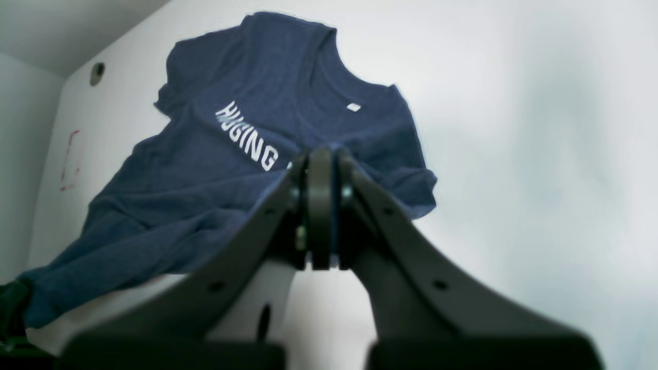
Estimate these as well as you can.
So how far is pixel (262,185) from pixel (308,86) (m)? 0.140 meters
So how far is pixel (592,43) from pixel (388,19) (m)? 0.196 meters
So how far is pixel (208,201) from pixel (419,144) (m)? 0.283 meters
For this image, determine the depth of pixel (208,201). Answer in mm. 386 millimeters
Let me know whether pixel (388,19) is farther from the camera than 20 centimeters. yes
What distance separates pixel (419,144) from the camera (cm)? 27.6 centimeters
